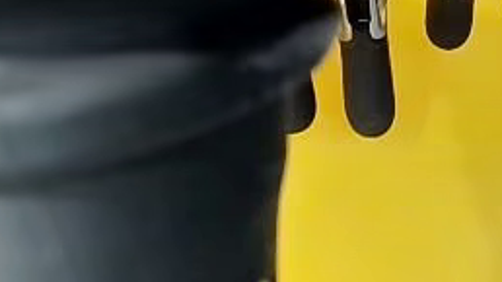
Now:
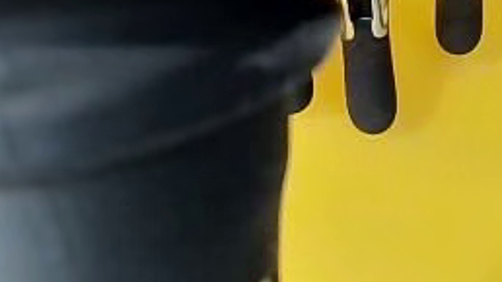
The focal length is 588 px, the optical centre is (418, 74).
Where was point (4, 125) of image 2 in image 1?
on the gripper
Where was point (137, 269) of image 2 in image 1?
on the gripper
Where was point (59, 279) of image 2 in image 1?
on the gripper
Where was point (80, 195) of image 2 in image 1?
on the gripper
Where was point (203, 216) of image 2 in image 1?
on the gripper
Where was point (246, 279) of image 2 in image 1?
on the gripper
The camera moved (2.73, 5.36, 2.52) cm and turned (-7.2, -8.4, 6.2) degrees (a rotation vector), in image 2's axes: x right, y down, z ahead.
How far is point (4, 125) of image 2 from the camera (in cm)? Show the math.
Match in image 1: it moves with the camera, so can't triangulate
Depth ≈ 4.8 cm
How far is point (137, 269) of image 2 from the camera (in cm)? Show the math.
Match in image 1: it moves with the camera, so can't triangulate
Depth ≈ 5.7 cm
